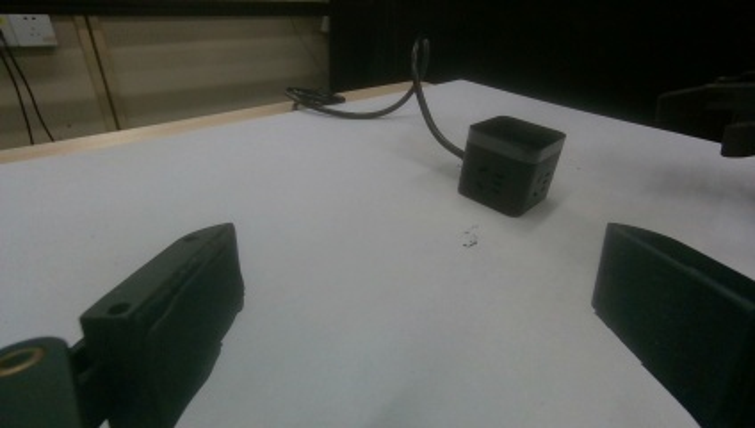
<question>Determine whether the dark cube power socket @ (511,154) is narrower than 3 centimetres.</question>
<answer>No</answer>
